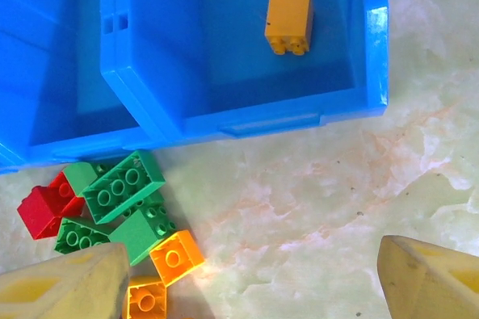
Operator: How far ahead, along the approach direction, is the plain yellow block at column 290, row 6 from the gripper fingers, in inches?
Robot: 7.5in.
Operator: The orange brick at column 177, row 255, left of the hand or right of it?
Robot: Left.
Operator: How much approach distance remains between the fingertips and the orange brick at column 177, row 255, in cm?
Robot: 12.1cm.
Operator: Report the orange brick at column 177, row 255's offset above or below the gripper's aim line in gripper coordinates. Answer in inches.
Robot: 5.0in down.
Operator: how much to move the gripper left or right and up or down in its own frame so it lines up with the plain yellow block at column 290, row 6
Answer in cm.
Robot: 3.2cm right, 5.8cm up.
